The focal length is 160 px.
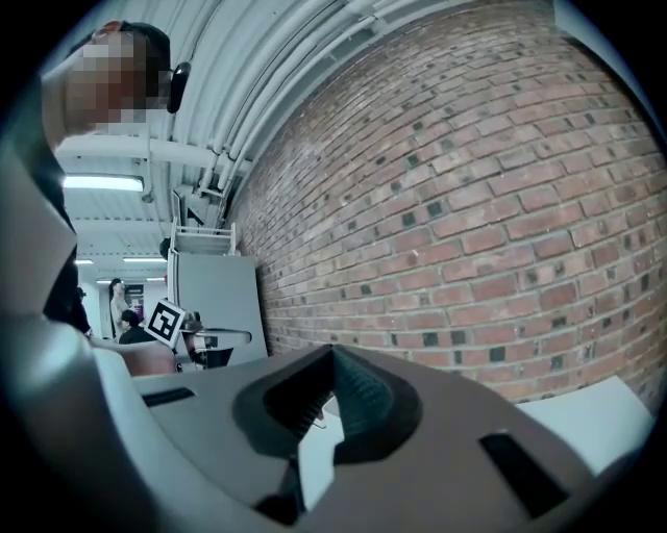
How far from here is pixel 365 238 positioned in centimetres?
52.3

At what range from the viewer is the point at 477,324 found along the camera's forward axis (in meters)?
0.300

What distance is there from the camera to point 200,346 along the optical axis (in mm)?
191

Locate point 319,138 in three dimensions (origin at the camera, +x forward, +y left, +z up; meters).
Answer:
(0.684, 0.086, 0.674)

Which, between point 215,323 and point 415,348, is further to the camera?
point 215,323

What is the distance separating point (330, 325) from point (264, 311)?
696 mm

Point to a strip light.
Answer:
(98, 183)

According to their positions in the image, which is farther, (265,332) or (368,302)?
(265,332)

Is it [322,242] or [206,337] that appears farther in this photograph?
[322,242]

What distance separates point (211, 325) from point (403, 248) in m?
1.036

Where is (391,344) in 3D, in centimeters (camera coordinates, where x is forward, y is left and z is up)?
(45.8, -17.8, -24.6)

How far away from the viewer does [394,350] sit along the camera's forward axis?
0.451 metres

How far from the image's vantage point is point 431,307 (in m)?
0.382

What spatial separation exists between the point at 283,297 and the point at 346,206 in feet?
2.024

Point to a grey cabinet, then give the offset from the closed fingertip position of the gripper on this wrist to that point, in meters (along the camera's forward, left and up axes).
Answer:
[214, 296], offset (0.679, 0.713, -0.118)

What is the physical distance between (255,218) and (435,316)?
1.378 m

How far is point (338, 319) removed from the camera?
0.608 metres

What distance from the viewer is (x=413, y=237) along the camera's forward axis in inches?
16.43

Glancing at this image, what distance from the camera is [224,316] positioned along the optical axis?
80.4cm
